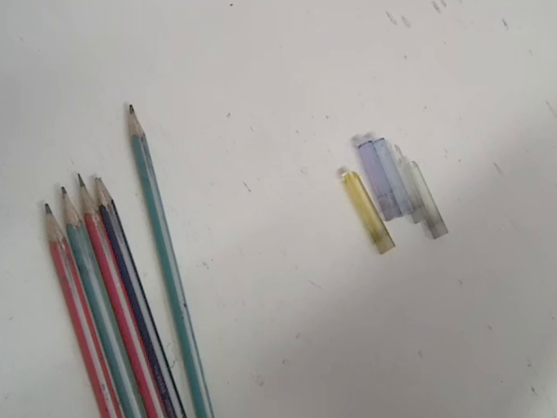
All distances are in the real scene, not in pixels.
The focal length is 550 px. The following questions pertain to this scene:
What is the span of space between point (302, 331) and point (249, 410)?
4.5 cm

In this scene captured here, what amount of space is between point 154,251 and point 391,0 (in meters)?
0.26

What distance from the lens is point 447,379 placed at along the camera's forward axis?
0.32m

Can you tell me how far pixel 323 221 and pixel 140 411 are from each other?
134mm

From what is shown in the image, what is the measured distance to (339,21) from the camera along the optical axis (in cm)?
36.7

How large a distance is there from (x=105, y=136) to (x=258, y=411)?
0.14 metres

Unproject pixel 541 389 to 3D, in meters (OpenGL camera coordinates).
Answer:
(0.167, -0.106, -0.352)

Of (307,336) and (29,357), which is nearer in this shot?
(29,357)

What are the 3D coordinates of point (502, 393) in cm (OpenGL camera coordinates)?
(13.6, -10.4, -33.7)

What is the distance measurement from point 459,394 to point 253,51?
8.78 inches

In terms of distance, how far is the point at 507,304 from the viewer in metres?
0.36

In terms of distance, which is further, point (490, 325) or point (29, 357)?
point (490, 325)

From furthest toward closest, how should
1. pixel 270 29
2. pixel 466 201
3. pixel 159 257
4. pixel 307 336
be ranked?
1. pixel 466 201
2. pixel 270 29
3. pixel 307 336
4. pixel 159 257

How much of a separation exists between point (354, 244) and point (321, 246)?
0.075ft

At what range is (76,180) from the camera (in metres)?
0.26

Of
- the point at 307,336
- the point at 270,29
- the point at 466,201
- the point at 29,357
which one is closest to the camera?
the point at 29,357

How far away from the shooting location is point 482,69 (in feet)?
1.39

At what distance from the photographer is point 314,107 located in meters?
0.34

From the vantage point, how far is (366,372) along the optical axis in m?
0.30

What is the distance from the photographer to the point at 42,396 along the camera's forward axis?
0.23 meters

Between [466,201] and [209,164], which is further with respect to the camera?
[466,201]

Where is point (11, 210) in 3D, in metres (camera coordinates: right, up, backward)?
(-0.115, -0.001, -0.244)

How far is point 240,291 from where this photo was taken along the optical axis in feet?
0.92
